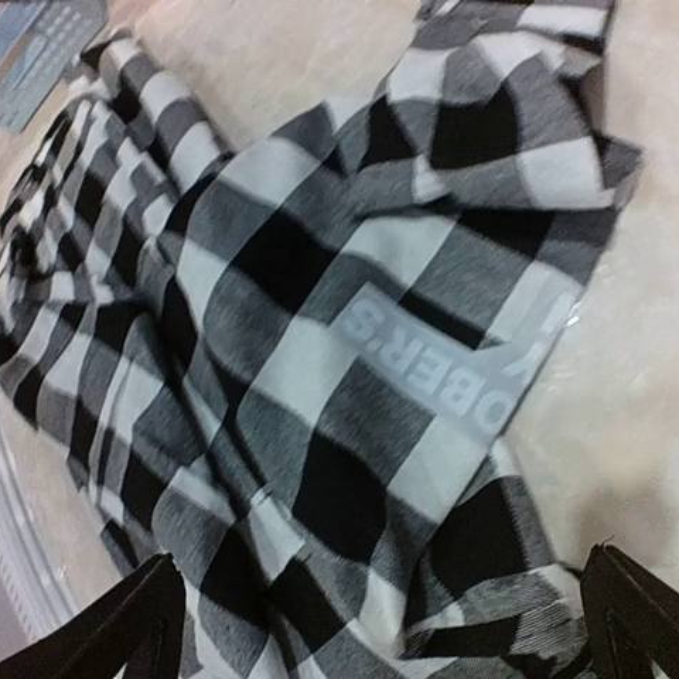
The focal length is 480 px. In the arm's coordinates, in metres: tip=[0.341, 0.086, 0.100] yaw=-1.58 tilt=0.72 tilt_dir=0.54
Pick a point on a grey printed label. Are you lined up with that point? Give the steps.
Grey printed label: at (476, 389)
Going straight down, the gripper lands at: (472, 518)
Gap right in the picture ≈ 0.000 m
Gap up in the picture ≈ 0.046 m
Picture right, in the arm's axes = (cos(yaw), sin(yaw)) = (cos(-1.58), sin(-1.58)) = (-0.009, -1.000)
Picture up, in the arm's axes = (-sin(yaw), cos(yaw)) = (1.000, -0.009)
Move = gap right × picture right + gap up × picture up = 0.000 × (-0.009, -1.000) + 0.046 × (1.000, -0.009) = (0.046, 0.000) m
New position = tip + move = (0.341, 0.086) + (0.046, 0.000) = (0.387, 0.086) m
Distance to move = √(0.046² + 0.000²) = 0.046 m
Lined up (within 0.02 m)? 0.046 ≥ 0.02, so no
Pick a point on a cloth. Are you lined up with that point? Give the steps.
Cloth: at (280, 343)
Going straight down, the gripper lands at: (472, 518)
Gap right in the picture ≈ -0.080 m
Gap up in the picture ≈ 0.069 m
Picture right, in the arm's axes = (cos(yaw), sin(yaw)) = (cos(-1.58), sin(-1.58)) = (-0.009, -1.000)
Picture up, in the arm's axes = (-sin(yaw), cos(yaw)) = (1.000, -0.009)
Move = gap right × picture right + gap up × picture up = -0.080 × (-0.009, -1.000) + 0.069 × (1.000, -0.009) = (0.070, 0.079) m
New position = tip + move = (0.341, 0.086) + (0.070, 0.079) = (0.411, 0.165) m
Distance to move = √(0.070² + 0.079²) = 0.106 m
Lined up (within 0.02 m)? 0.106 ≥ 0.02, so no
